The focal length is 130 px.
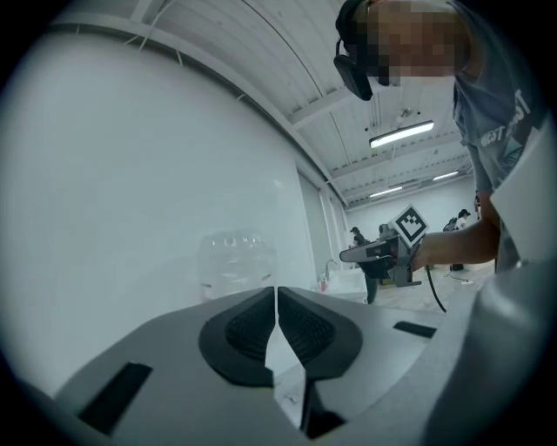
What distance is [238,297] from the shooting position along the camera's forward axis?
8.6 centimetres

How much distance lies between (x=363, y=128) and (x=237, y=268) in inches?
95.16

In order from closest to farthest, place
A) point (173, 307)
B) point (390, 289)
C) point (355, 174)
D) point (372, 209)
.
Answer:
point (173, 307) → point (390, 289) → point (355, 174) → point (372, 209)

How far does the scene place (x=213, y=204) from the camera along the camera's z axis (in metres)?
0.585

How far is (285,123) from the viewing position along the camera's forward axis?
1.289 metres

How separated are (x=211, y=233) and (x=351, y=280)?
1.472 meters

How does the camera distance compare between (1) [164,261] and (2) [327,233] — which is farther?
(2) [327,233]

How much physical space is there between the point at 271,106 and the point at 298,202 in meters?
1.044

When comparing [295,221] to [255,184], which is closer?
[255,184]

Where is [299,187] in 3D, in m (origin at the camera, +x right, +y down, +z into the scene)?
(0.259, -0.418, 1.516)

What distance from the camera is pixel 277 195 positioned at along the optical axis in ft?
3.498

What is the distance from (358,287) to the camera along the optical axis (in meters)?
1.017

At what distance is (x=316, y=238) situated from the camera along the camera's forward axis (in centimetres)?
200.3

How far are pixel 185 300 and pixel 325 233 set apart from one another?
2.475m

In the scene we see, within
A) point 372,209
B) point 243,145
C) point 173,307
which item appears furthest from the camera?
point 372,209

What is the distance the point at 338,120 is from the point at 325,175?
1.326m

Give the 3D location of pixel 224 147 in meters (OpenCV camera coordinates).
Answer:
(-0.333, -0.466, 0.714)

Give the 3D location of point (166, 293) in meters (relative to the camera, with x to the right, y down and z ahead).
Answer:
(-0.376, 0.237, 0.332)

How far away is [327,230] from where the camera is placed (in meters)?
2.599

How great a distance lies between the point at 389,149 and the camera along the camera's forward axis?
1.946 m

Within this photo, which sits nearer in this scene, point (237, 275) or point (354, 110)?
point (237, 275)

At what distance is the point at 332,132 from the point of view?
1.656 meters

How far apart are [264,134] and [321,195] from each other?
198.4 cm
